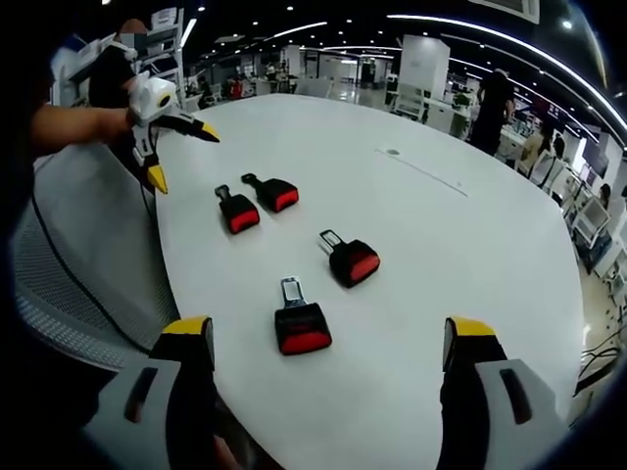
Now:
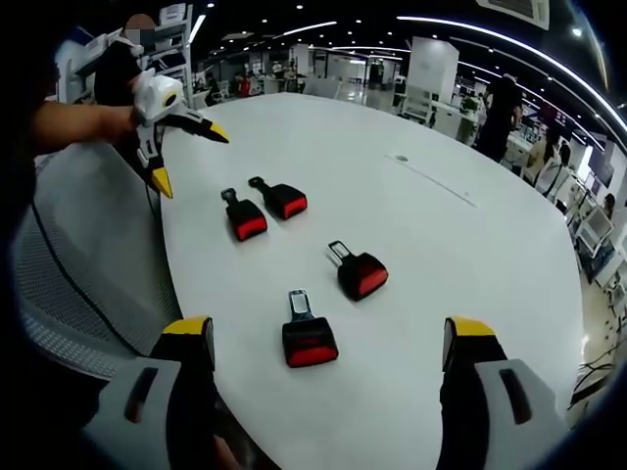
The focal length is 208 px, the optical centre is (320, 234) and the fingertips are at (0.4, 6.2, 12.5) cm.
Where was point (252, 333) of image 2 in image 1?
[245, 324]
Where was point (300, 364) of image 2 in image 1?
[293, 351]
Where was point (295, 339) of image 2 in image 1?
[287, 325]
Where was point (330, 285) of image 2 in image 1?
[322, 272]
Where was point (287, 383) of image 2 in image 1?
[281, 372]
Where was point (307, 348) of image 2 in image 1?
[299, 333]
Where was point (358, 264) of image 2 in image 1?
[349, 251]
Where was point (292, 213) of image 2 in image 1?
[284, 206]
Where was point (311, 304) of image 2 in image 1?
[302, 291]
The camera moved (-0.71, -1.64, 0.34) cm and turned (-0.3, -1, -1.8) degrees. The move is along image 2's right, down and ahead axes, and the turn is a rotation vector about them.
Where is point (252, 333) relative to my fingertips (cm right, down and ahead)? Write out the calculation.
Same point in image 1: (245, 324)
Lens distortion: too large to triangulate
Depth by eye ≈ 20.9 cm
Right of the camera ≈ -7.8 cm
Down from the camera ≈ 11.3 cm
From the fingertips = (right, down, depth) - fingertips = (-7.8, 11.3, 20.9) - (0.4, 6.2, 12.5) = (-8.2, 5.1, 8.4) cm
Is that point where the fingertips would close? no
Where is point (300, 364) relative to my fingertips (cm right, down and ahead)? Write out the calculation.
Same point in image 1: (293, 351)
Lens distortion: too large to triangulate
Depth by eye ≈ 18.1 cm
Right of the camera ≈ -2.0 cm
Down from the camera ≈ 13.3 cm
From the fingertips = (right, down, depth) - fingertips = (-2.0, 13.3, 18.1) - (0.4, 6.2, 12.5) = (-2.4, 7.1, 5.6) cm
Is that point where the fingertips would close? no
